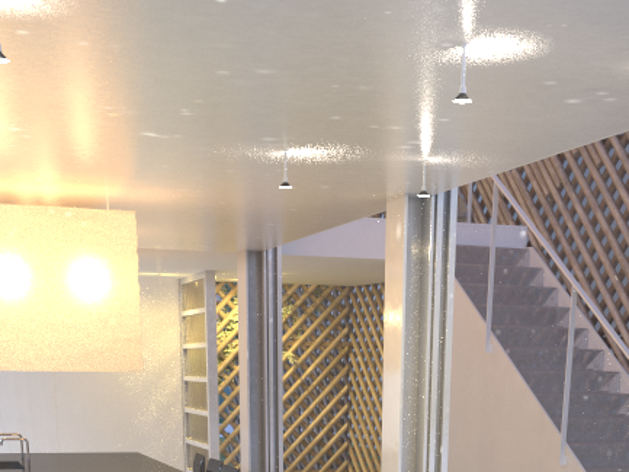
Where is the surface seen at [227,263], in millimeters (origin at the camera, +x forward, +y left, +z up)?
(6188, 412, -127)

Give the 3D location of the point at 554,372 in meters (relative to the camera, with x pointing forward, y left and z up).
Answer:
(5.07, -0.97, -0.50)

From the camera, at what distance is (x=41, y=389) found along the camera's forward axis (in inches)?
276

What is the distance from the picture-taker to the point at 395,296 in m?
3.71

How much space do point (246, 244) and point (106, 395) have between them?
224 cm

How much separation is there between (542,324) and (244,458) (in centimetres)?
141

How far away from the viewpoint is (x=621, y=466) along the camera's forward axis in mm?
4663

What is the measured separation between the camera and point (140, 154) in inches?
123

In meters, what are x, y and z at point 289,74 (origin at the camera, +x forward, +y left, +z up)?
(2.30, 0.04, 0.24)

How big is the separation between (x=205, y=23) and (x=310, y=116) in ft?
2.19

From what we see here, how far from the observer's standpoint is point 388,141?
2902mm

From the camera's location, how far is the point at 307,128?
2.77 m

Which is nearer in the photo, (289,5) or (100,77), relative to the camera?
(289,5)

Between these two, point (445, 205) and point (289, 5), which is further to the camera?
point (445, 205)

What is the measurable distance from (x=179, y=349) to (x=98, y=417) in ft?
1.99

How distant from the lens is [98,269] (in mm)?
3595

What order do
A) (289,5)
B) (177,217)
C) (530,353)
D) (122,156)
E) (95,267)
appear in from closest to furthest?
(289,5) < (122,156) < (95,267) < (177,217) < (530,353)

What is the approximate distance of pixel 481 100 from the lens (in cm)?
248

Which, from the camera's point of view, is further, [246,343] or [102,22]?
[246,343]

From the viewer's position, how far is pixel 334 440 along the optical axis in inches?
301

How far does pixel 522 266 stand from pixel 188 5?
417 cm

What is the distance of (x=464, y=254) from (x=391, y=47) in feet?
12.3

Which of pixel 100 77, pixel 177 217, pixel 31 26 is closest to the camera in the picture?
pixel 31 26
